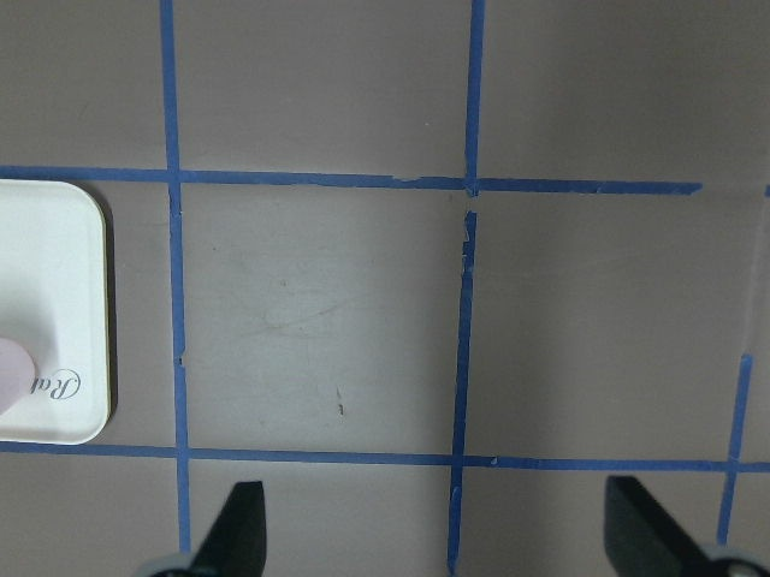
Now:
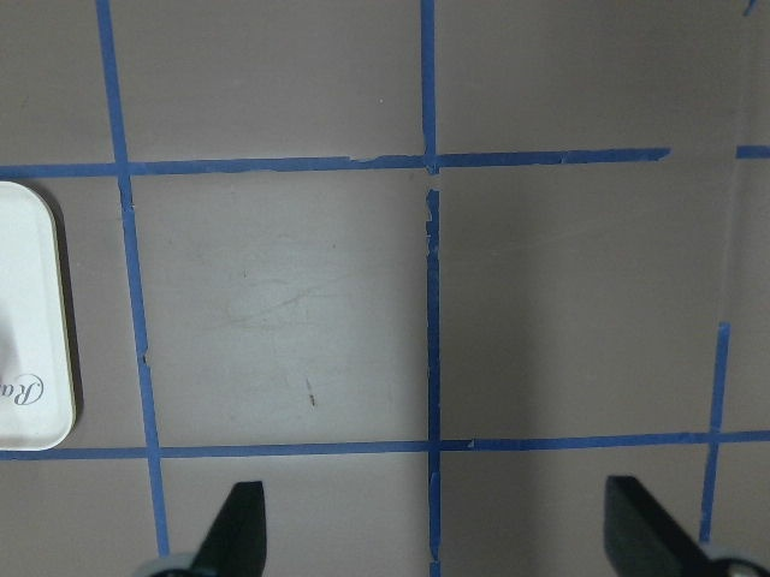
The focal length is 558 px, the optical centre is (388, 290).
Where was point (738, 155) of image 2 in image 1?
[767, 194]
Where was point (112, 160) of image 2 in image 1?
[164, 167]
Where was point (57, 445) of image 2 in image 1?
[89, 440]
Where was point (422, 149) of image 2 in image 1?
[463, 172]
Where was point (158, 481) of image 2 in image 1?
[185, 481]
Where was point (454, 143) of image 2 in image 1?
[494, 168]
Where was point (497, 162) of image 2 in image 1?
[535, 188]
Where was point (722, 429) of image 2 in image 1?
[741, 459]
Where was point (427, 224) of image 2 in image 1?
[464, 244]
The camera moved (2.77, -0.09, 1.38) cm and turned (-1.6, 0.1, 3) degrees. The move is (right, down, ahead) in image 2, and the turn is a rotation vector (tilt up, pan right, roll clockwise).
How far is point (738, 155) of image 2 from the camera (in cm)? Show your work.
Match in image 1: (767, 194)
Lens distortion: small
Corrected for the turn = (767, 194) rotated by (1.6, -0.1, -3) degrees = (762, 158)
Disparity in x = 762 - 738 = 24 px
Pixels from centre = 762 - 388 = 374 px
Depth = (focal length * move right - pixels from centre * move ahead) / disparity = (558 * 2.77 - 374 * 1.38) / 24 = (1545.66 - 516.12) / 24 = 1029.54 / 24 = 42.9 cm
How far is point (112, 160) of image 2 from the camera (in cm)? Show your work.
Match in image 1: (164, 167)
Lens distortion: small
Corrected for the turn = (164, 167) rotated by (1.6, -0.1, -3) degrees = (155, 163)
Disparity in x = 155 - 112 = 43 px
Pixels from centre = 155 - 388 = -233 px
Depth = (focal length * move right - pixels from centre * move ahead) / disparity = (558 * 2.77 - (-233) * 1.38) / 43 = (1545.66 - (-321.54)) / 43 = 1867.2 / 43 = 43.4 cm
